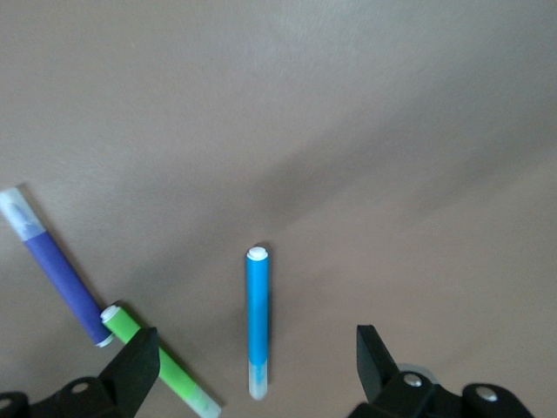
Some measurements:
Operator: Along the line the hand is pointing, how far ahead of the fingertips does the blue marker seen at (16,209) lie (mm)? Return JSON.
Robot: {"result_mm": 60}
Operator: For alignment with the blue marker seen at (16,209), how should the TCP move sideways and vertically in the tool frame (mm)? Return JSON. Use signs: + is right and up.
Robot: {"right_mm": -160, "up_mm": 54}
